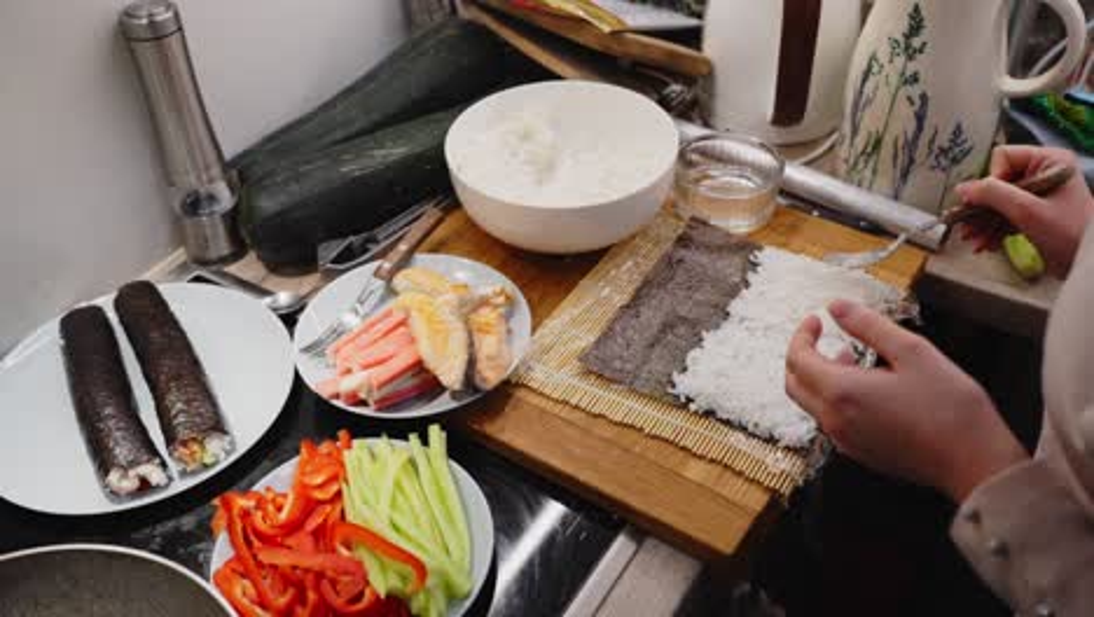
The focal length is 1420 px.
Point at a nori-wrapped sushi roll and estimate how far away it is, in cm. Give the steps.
Location: (174, 377)
Opposite edges: (132, 283), (211, 466)
Size in the image = √((211 − 132)² + (466 − 283)²) = 199 px
Physical size ≈ 15.3 cm
Depth = focal length × physical size / size in the image = 1420 × 15.3 / 199 = 109.2 cm
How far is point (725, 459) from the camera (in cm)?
104.8
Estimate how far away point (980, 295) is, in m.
1.18
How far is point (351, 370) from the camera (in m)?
1.09
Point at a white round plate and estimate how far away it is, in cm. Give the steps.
Location: (351, 290)
Opposite edges: (293, 347), (529, 309)
Size in the image = √((529 − 293)² + (347 − 309)²) = 239 px
Physical size ≈ 19.7 cm
Depth = focal length × physical size / size in the image = 1420 × 19.7 / 239 = 117.0 cm
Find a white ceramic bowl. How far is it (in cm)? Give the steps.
Location: (569, 129)
Opposite edges: (452, 176), (674, 155)
Size in the image = √((674 − 452)² + (176 − 155)²) = 223 px
Physical size ≈ 19.3 cm
Depth = focal length × physical size / size in the image = 1420 × 19.3 / 223 = 122.9 cm
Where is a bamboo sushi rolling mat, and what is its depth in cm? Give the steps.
Location: (627, 403)
Opposite edges: (571, 295), (786, 496)
Size in the image = √((786 − 571)² + (496 − 295)²) = 294 px
Physical size ≈ 23.3 cm
Depth = focal length × physical size / size in the image = 1420 × 23.3 / 294 = 112.5 cm
